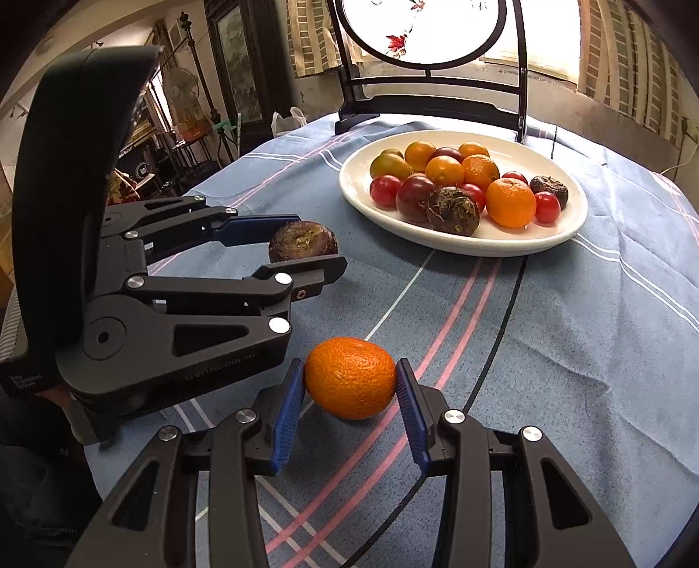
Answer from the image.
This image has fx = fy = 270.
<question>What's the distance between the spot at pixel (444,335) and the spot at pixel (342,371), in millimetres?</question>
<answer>77 mm</answer>
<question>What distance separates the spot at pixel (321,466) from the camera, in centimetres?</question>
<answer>11.6 cm</answer>
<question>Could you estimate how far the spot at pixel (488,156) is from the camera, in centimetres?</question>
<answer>24.2 cm</answer>
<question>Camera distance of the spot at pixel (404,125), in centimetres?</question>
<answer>41.0 cm</answer>
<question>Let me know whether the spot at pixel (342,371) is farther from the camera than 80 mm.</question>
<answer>yes</answer>
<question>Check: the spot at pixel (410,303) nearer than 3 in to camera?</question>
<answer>no</answer>
